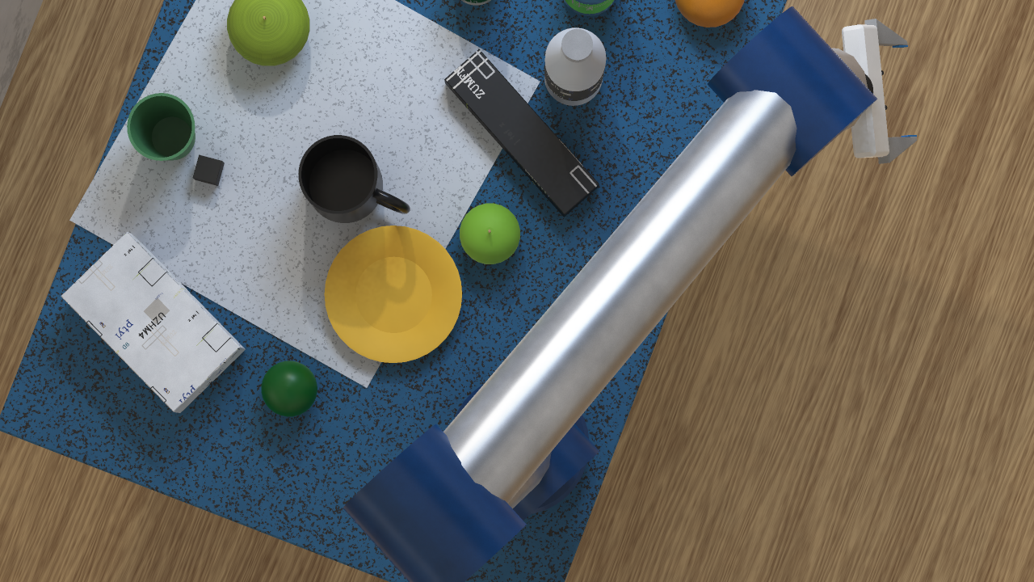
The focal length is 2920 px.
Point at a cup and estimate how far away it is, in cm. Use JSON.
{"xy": [161, 128], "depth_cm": 299.5}
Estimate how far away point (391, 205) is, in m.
2.96
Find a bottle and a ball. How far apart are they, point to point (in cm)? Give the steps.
Bottle: pixel (574, 66), depth ≈ 281.4 cm
Ball: pixel (289, 388), depth ≈ 292.7 cm
Difference across the image ≈ 42.3 cm
Depth difference = 292.7 − 281.4 = 11.3 cm
Total distance = √(difference across the image² + depth difference²) = √(42.3² + 11.3²) = 43.8 cm
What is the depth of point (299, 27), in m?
2.94
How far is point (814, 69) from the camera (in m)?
2.67
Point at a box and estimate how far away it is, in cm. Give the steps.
Position in the image: (153, 322)
Edge pixels: (95, 263), (211, 382)
Apparent size = √((211 − 95)² + (382 − 263)²) = 166 px
True size ≈ 16.7 cm
Distance from the camera = focal length × true size ÷ apparent size = 2920 × 16.7 ÷ 166 = 293.8 cm
